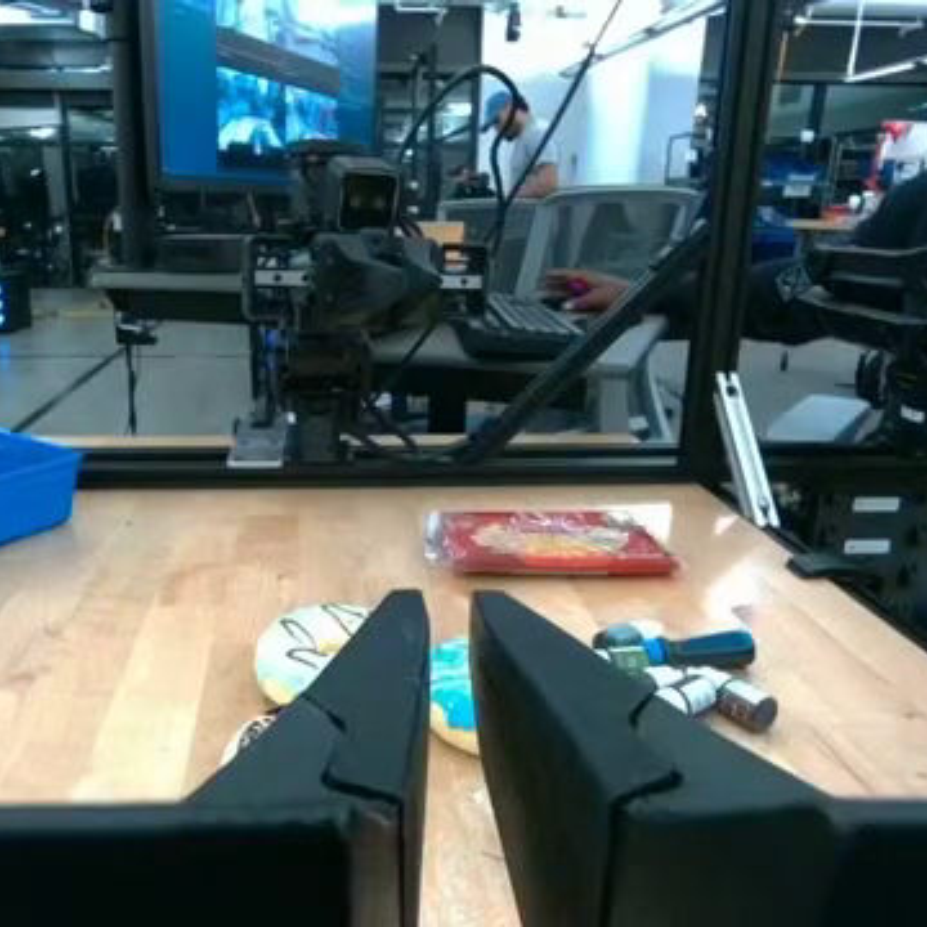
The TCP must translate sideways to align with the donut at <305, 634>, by 4.6 centimeters to the left.
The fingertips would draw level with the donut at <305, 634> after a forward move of 30.6 centimeters.
